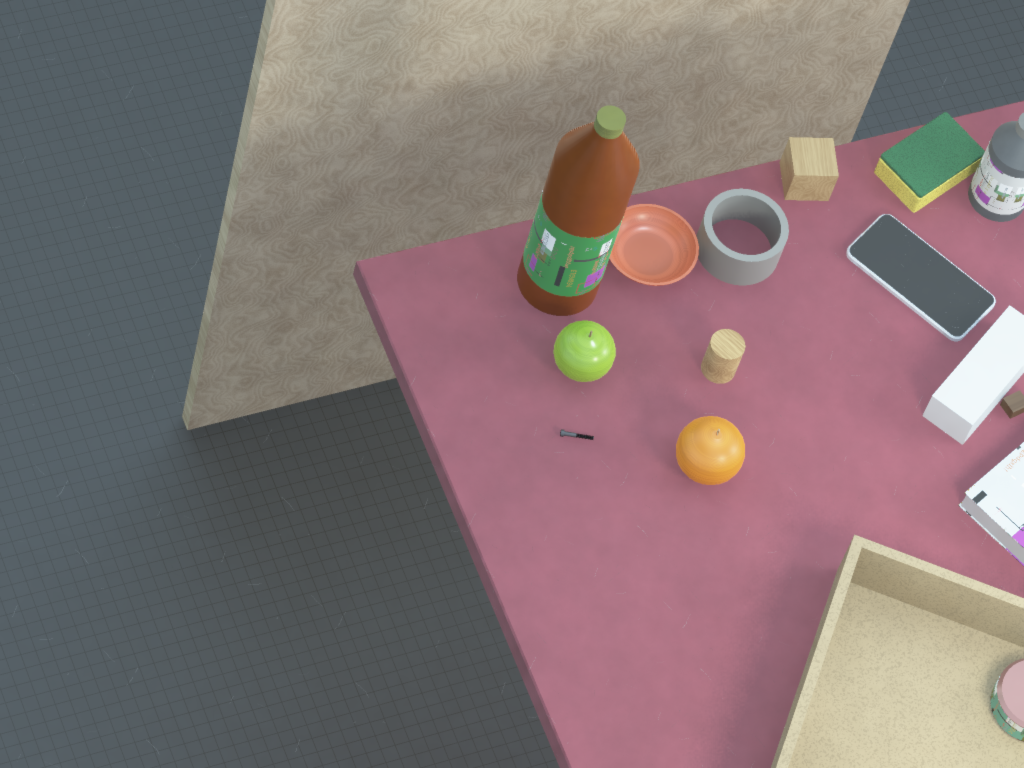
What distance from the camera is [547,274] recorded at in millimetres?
4583

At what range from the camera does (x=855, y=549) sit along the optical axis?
4467 millimetres

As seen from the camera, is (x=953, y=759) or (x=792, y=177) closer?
(x=953, y=759)

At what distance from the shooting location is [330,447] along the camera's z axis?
5446 mm

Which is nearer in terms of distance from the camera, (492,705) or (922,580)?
(922,580)

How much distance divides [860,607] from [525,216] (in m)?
0.94

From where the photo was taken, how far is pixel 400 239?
5.21 m

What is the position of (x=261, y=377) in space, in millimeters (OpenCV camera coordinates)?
(-308, -8, 5378)

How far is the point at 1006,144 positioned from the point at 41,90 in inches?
58.26

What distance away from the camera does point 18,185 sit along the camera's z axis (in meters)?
5.57

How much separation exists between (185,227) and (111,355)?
0.711ft

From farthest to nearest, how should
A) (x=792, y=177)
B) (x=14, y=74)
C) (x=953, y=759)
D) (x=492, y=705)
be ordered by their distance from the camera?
(x=14, y=74) → (x=492, y=705) → (x=792, y=177) → (x=953, y=759)

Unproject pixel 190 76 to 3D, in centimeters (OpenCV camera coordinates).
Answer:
(-41.8, -40.0, 569.6)

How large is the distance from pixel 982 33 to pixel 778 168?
48.68 inches

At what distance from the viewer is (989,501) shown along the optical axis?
15.025 feet

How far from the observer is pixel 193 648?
17.296 ft

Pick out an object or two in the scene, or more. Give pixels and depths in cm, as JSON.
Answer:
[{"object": "block", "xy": [809, 169], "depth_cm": 473.2}, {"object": "bottle", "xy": [579, 215], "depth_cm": 447.7}]

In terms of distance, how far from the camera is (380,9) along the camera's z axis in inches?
186.78
